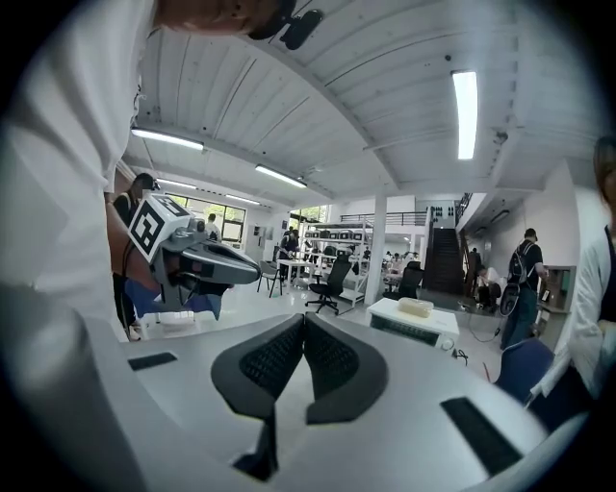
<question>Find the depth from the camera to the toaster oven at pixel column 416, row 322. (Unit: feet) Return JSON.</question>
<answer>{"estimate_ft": 1.6}</answer>
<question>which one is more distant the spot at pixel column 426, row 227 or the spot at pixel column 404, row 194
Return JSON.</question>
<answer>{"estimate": "spot at pixel column 426, row 227"}</answer>
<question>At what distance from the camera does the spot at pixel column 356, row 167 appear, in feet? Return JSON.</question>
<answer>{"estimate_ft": 9.1}</answer>
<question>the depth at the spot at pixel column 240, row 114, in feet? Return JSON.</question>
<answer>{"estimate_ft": 5.1}</answer>
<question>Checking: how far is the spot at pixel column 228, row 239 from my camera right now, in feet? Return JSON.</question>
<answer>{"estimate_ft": 17.2}</answer>
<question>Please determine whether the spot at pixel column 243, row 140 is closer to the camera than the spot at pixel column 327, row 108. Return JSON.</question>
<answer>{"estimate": false}</answer>
